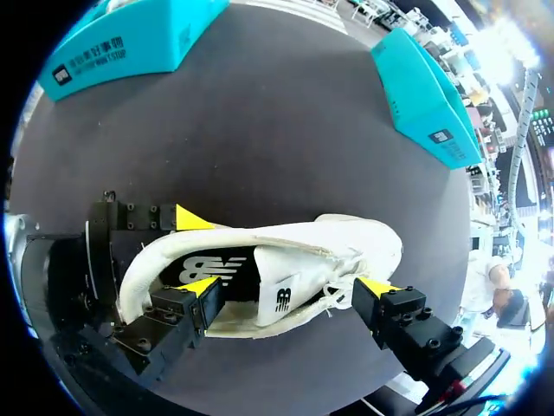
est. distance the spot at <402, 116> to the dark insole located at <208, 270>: 40.9 centimetres
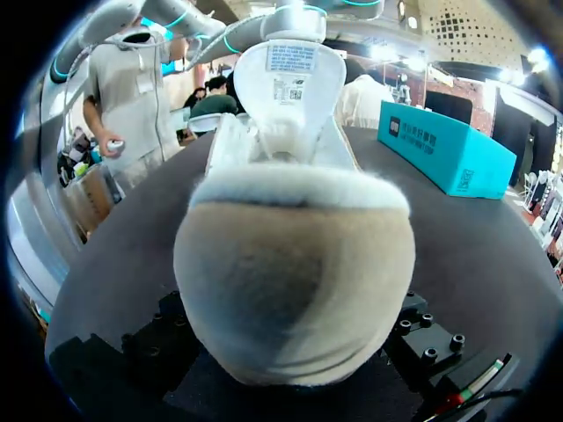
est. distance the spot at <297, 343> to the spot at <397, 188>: 29.4 centimetres
